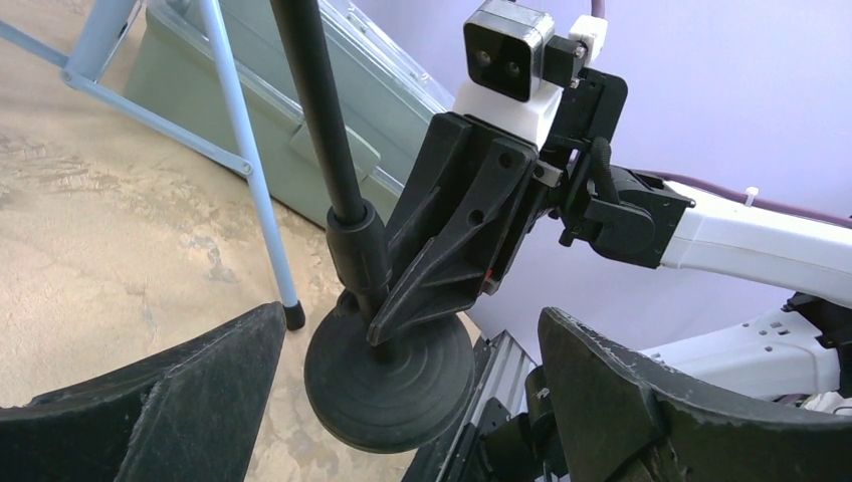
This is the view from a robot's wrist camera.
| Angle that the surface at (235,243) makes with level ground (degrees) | 0 |
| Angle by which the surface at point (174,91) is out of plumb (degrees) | 8 |
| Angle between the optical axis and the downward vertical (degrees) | 69 |
